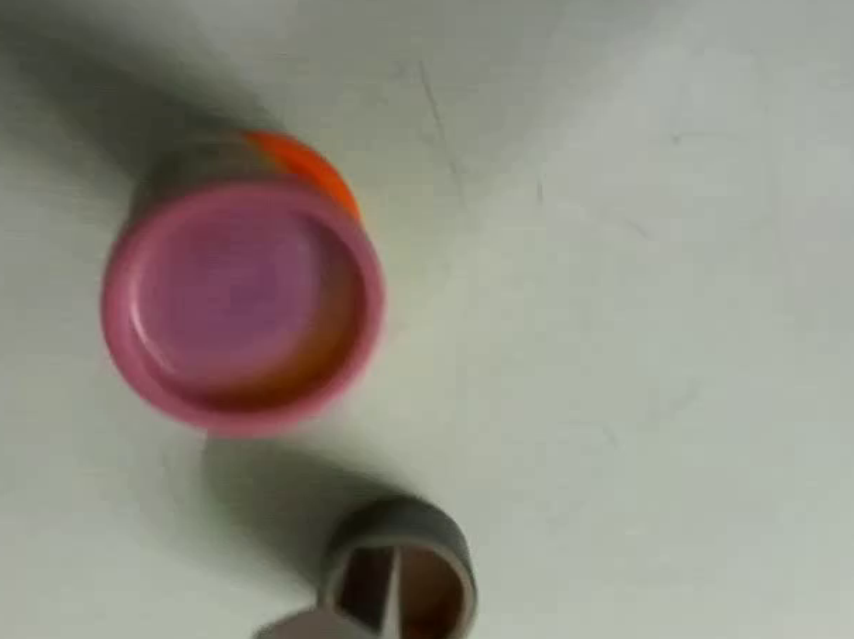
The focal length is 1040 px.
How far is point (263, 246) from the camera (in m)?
0.187
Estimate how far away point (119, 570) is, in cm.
31.1
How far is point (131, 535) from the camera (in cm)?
30.8
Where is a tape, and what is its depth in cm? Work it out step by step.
Position in the image: (405, 521)
Endpoints: (334, 531), (475, 609)
Size in pixels = sqrt((475 - 334)^2 + (609 - 531)^2) = 161 px
Physical size: about 4.7 cm
Distance from the camera = focal length * physical size / size in pixels = 1040 * 4.7 / 161 = 30.4 cm
